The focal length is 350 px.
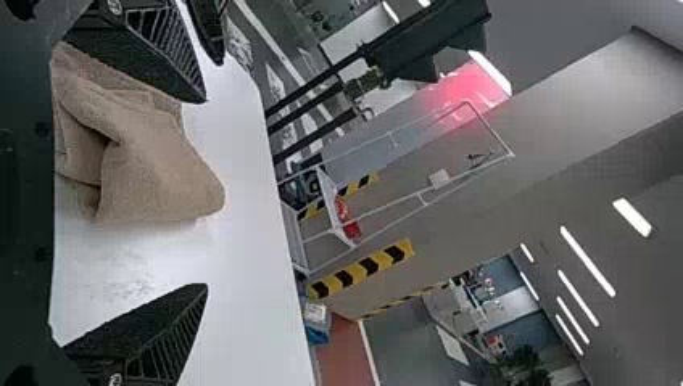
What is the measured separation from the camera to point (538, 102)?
228.8 cm

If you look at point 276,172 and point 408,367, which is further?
point 408,367

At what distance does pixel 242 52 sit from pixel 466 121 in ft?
8.563

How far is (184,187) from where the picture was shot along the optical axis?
0.381 metres

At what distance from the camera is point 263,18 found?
5871 mm

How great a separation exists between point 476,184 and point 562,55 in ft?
6.474

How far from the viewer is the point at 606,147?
1944 millimetres

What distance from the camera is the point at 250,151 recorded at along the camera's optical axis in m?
0.722

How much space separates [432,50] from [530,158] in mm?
893

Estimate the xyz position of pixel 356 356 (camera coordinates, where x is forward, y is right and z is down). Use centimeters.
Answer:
(267.8, 7.7, 126.8)

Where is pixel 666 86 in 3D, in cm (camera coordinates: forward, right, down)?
(195.2, 179.5, -59.4)

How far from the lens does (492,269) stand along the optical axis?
11.807 m

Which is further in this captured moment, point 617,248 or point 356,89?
point 356,89

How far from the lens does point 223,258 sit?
47.5 cm

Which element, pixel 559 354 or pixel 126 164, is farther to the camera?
pixel 559 354

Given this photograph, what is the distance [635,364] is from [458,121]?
21.193 ft

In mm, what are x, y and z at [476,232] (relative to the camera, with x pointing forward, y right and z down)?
(2292, 849, 269)

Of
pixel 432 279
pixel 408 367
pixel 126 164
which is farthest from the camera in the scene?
pixel 408 367

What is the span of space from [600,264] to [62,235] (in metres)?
6.251

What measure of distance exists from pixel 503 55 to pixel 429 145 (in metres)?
2.820

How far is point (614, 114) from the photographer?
6.589 feet

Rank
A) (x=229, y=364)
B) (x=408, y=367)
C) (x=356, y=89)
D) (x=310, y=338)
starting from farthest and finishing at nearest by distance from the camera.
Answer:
(x=356, y=89)
(x=408, y=367)
(x=310, y=338)
(x=229, y=364)

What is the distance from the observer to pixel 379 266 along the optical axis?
2.294m
